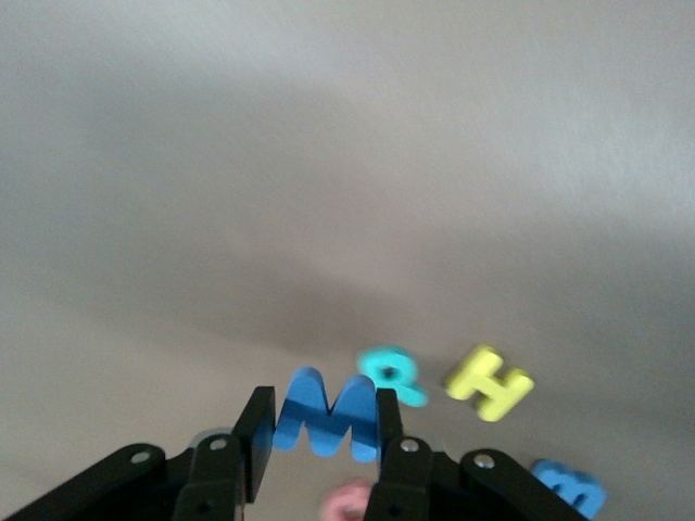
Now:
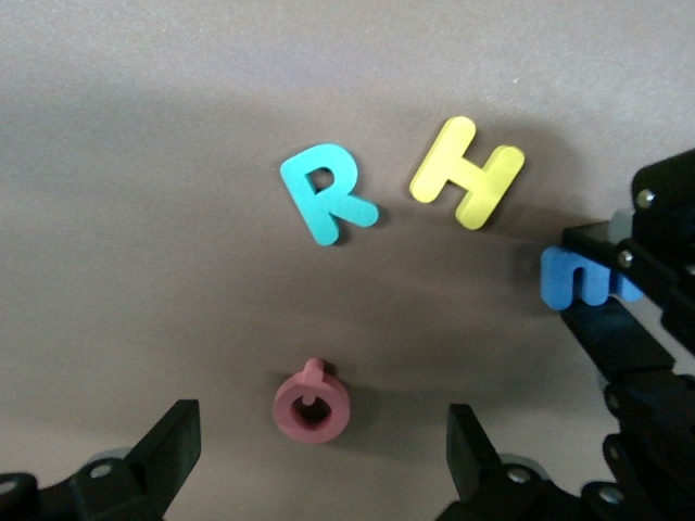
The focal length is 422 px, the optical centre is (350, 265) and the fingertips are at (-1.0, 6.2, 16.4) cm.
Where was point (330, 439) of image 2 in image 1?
out of view
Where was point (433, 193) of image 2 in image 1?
[466, 395]
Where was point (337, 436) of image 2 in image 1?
out of view
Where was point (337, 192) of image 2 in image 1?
[399, 384]
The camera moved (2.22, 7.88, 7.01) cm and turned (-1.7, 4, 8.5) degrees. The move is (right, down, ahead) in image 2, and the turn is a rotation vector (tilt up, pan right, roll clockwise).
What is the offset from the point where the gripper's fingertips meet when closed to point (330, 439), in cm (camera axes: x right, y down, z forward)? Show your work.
In image 1: out of view, so can't triangulate
Depth ≈ 18.0 cm
Right of the camera = (x - centre x) × depth / focal length = (330 - 350) × 18.0 / 422 = -0.9 cm
Down from the camera = (y - centre y) × depth / focal length = (439 - 265) × 18.0 / 422 = 7.4 cm
Offset = (right, down, depth) - fingertips = (-0.9, 7.4, 18.0) - (-1.0, 6.2, 16.4) = (0.1, 1.2, 1.6) cm
Is that point where the fingertips would close? maybe
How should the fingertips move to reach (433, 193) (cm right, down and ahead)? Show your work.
In image 1: (466, 395)
Lens distortion: small
Without the rotation = (466, 395) rotated by (1.7, -4, -8.5) degrees = (451, 363)
Shift in y = 363 - 193 = 170 px
Pixels from centre = 363 - 265 = 98 px
Depth = (focal length × move down - pixels from centre × move ahead) / shift = (422 × 7.88 - 98 × 7.01) / 170 = (3325.36 - 686.98) / 170 = 2638.38 / 170 = 15.5 cm
Right of the camera = (x - centre x) × depth / focal length = (433 - 350) × 15.5 / 422 = 3.0 cm
Down from the camera = (y - centre y) × depth / focal length = (193 - 265) × 15.5 / 422 = -2.6 cm
Offset = (right, down, depth) - fingertips = (3.0, -2.6, 15.5) - (-1.0, 6.2, 16.4) = (4.0, -8.8, -0.9) cm
Is that point where the fingertips would close? no
